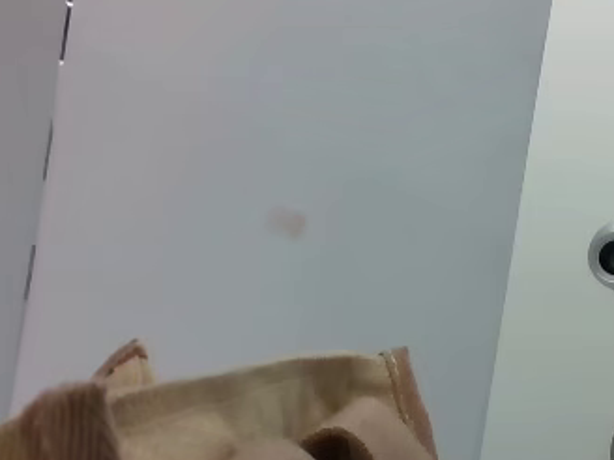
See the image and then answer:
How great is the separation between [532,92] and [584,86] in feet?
3.64

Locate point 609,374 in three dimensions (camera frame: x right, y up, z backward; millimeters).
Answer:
(542, -260, -2007)

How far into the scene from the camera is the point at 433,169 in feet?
3.33

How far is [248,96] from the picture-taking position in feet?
3.23

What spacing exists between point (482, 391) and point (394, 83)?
292 mm

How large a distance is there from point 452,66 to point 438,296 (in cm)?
20.6

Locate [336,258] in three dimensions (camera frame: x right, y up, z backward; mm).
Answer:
(25, -26, -1004)

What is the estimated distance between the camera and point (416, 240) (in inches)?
40.00

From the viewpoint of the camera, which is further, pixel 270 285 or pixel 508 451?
pixel 508 451

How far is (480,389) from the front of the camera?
103.4cm

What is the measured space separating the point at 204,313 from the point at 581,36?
4.348ft

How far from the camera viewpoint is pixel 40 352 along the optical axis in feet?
3.17

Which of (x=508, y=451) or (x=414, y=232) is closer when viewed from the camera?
(x=414, y=232)

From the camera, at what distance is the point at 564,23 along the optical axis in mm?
2107

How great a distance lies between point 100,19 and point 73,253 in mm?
193

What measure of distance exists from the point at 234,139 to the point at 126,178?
0.10 m

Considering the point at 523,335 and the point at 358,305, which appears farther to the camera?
the point at 523,335

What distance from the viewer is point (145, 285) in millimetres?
977

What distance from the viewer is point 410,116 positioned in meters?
1.01

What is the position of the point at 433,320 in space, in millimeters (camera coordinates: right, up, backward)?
(114, -82, -1023)

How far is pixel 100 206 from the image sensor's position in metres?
0.97
